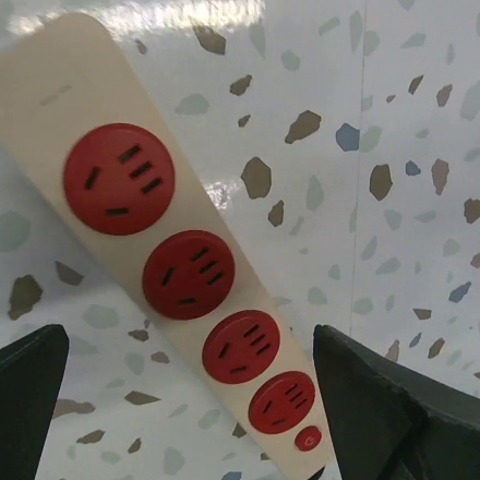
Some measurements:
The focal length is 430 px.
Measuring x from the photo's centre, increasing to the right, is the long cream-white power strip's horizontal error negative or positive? negative
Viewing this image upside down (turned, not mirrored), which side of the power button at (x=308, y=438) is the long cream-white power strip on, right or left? right
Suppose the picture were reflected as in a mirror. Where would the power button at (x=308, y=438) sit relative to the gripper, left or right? left
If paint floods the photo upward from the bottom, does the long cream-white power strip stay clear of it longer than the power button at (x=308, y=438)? yes
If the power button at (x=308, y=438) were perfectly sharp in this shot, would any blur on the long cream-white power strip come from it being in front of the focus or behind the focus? in front of the focus
